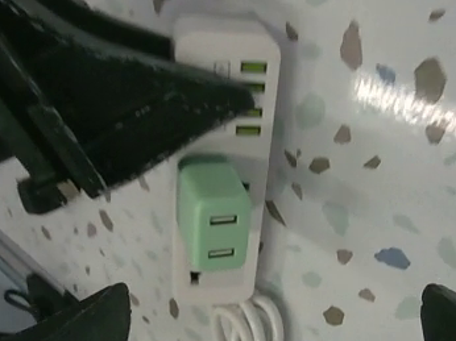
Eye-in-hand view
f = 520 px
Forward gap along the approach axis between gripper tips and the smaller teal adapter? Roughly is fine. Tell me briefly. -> Still 7 cm.
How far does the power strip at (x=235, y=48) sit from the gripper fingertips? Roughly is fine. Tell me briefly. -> Around 13 cm to the power strip at (x=235, y=48).
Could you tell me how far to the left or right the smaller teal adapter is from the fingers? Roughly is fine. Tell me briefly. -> Maybe 3 cm to the left.
